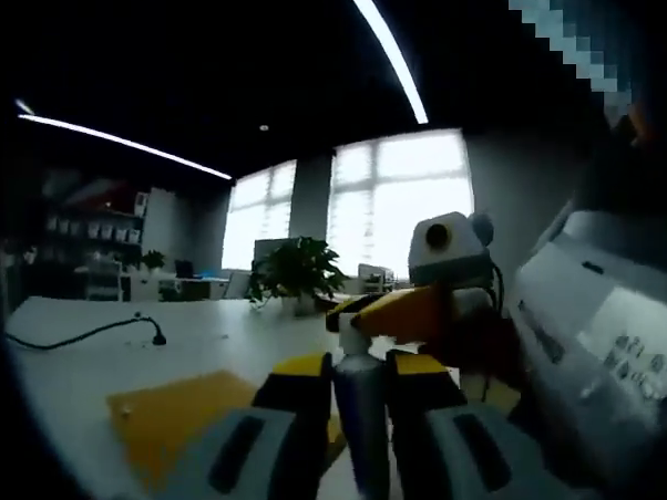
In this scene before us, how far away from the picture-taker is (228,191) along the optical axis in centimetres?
457.4

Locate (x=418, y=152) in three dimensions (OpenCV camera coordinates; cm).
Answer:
(109.2, -129.3, 271.8)

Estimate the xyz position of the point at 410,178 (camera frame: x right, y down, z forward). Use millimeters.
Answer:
(962, -908, 2733)

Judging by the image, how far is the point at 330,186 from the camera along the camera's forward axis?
3275 mm

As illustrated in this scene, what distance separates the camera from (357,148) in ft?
10.528

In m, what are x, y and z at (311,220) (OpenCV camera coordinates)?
(-0.313, -0.424, 3.350)

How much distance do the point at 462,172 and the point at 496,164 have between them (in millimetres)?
460

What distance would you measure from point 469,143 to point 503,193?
0.781 meters

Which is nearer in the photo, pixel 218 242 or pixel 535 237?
pixel 535 237

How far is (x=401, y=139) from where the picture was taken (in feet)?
9.380

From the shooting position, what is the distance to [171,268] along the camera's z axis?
4.220m

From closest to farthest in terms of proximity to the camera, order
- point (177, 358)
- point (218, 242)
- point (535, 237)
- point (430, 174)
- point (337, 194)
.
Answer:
point (177, 358), point (535, 237), point (430, 174), point (337, 194), point (218, 242)

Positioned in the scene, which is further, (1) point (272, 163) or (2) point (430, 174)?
(1) point (272, 163)

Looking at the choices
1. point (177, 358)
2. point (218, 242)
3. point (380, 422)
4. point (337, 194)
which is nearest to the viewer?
point (380, 422)

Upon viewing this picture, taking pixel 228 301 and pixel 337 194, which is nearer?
pixel 228 301

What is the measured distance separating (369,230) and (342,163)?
3.808 feet

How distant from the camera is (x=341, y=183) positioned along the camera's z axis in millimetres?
3266

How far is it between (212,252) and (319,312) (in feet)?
13.738

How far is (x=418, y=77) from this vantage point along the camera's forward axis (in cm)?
206.1

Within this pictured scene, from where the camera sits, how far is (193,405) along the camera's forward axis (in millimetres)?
192

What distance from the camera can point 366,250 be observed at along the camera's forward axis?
292.5 cm

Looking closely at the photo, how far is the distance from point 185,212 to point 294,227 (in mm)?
3083

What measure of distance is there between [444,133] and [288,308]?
287.7 cm
